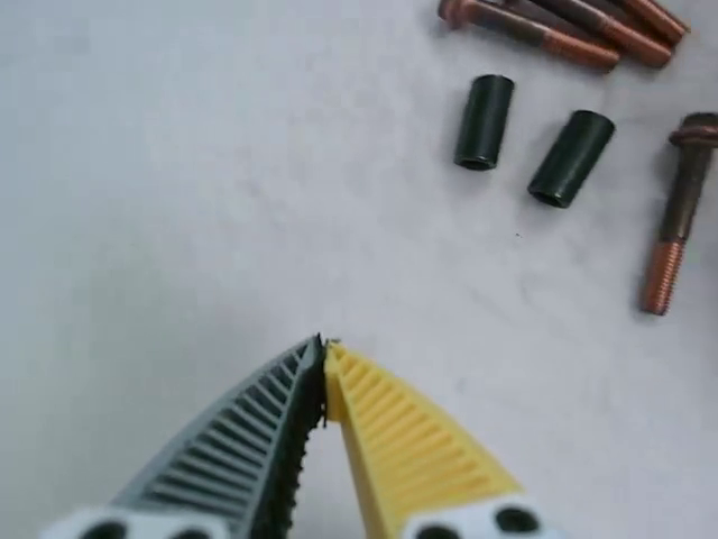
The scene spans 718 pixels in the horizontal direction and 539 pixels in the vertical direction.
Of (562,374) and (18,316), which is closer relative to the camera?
(562,374)

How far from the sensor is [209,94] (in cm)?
26.1

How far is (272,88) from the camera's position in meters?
0.251

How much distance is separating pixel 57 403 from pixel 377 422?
0.766 feet

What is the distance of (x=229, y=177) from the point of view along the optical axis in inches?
9.90

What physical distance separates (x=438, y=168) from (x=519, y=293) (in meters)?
0.064

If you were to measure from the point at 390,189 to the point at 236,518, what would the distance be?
0.555 feet

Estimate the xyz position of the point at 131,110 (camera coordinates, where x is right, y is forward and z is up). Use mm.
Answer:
(-123, 274, 88)

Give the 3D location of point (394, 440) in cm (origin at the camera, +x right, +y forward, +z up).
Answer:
(0.7, 9.7, -3.2)

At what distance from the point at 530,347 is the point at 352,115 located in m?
0.130

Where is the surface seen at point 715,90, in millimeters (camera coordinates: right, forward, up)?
(136, 193, 70)

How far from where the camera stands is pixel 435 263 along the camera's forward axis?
0.217m

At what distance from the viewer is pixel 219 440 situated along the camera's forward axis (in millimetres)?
94

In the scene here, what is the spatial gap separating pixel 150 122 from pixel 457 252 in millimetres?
176

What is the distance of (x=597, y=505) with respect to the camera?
0.192 m

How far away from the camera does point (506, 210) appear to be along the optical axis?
0.694ft

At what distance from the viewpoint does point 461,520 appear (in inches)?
2.95

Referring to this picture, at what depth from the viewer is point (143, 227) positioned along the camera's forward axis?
26.4 cm

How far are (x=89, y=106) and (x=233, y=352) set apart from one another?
16.5 cm

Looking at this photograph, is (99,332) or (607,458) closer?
(607,458)
